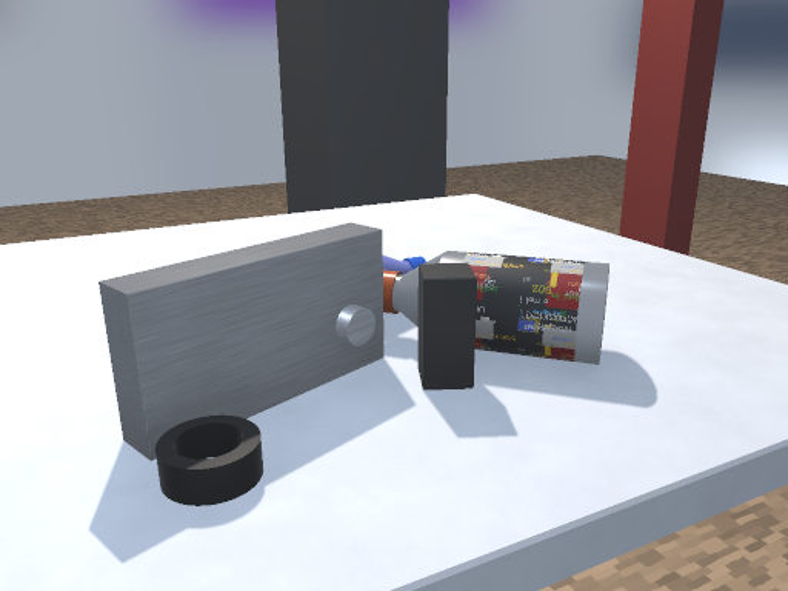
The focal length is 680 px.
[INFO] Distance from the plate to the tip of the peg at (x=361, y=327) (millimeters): 10
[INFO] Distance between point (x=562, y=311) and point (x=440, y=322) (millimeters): 78
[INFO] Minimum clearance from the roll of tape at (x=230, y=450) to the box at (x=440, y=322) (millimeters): 111
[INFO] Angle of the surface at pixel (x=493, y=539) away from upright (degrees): 90
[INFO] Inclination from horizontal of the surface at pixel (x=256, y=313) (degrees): 90
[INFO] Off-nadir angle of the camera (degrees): 71
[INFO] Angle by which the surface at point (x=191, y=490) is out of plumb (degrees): 0
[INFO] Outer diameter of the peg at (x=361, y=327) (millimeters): 24
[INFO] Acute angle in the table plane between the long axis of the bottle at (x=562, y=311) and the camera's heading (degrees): 71
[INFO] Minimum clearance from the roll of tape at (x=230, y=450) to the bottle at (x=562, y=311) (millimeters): 149
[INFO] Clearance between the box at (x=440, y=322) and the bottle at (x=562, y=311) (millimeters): 4
